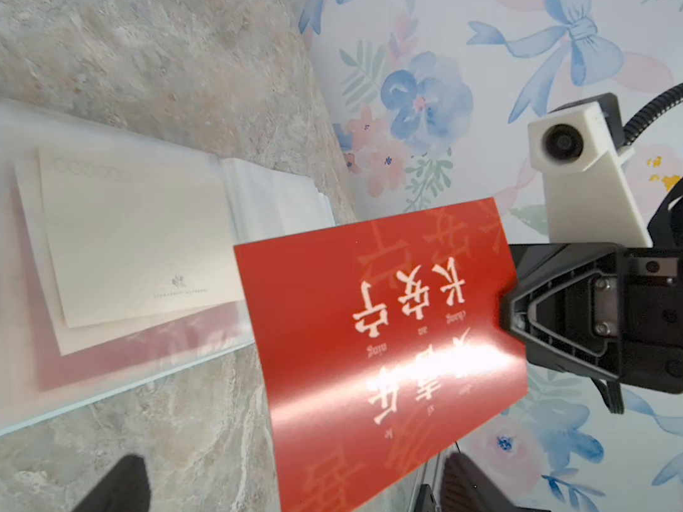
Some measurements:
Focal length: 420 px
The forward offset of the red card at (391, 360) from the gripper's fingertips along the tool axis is 2.3 in.
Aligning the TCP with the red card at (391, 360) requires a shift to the right.
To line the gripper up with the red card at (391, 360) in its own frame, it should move 1.4 in to the right and 0.9 in down.
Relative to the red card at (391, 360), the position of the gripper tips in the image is lower.
